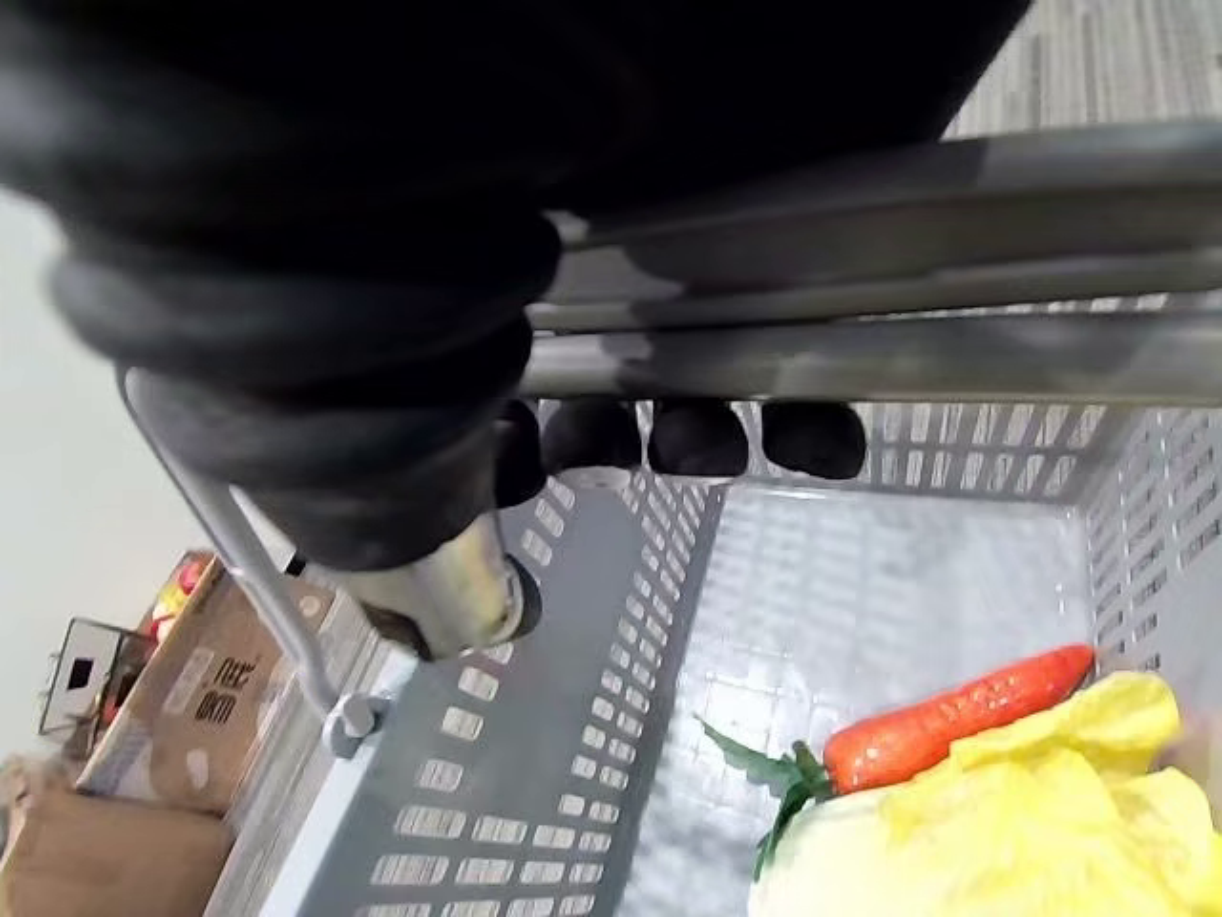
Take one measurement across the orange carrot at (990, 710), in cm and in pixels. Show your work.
Physical size: about 12.3 cm
Opposite edges: (827, 771), (1082, 676)
Apparent size = sqrt((1082 - 827)^2 + (771 - 676)^2) = 272 px
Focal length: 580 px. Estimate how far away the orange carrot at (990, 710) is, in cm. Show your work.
Distance = focal length * physical size / apparent size = 580 * 12.3 / 272 = 26.2 cm
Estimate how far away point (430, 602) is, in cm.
8.1
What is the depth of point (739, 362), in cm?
8.2
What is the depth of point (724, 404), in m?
0.106
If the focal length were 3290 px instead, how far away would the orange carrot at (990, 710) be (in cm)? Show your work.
Distance = focal length * physical size / apparent size = 3290 * 12.3 / 272 = 148.8 cm
